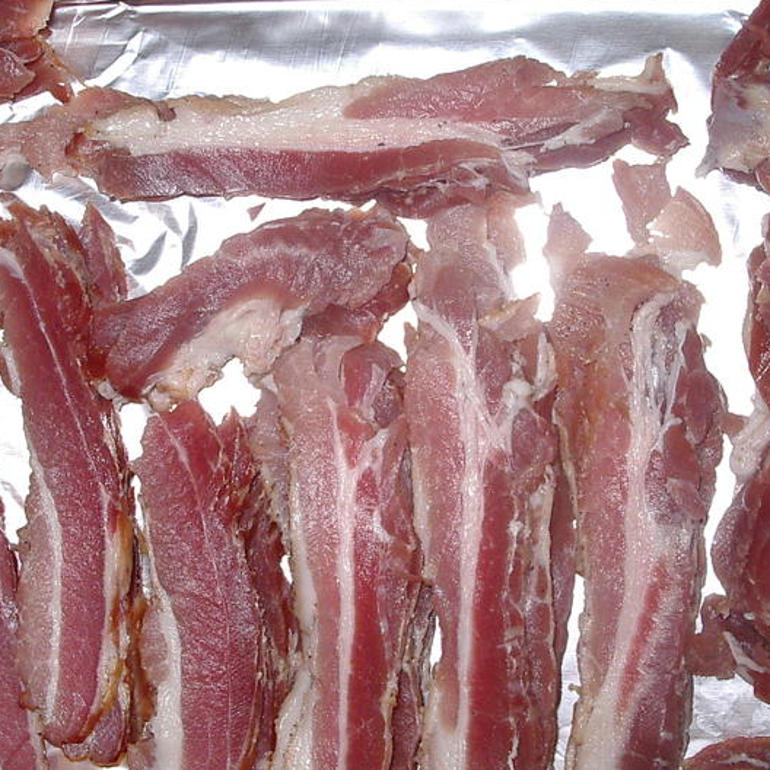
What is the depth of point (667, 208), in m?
0.499
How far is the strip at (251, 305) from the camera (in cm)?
49.7
